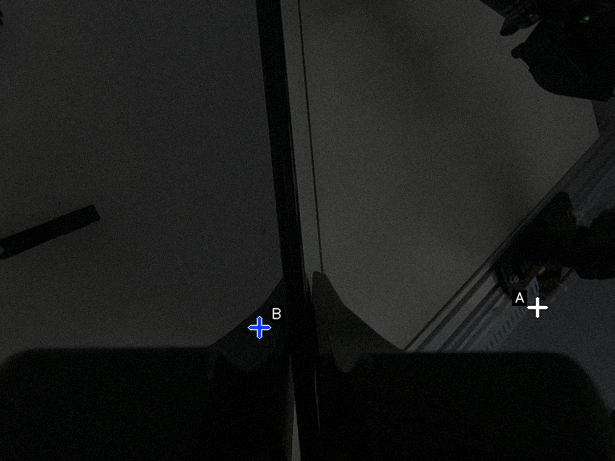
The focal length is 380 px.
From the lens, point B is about 90mm away.
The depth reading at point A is 614mm.
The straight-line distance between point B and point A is 657mm.
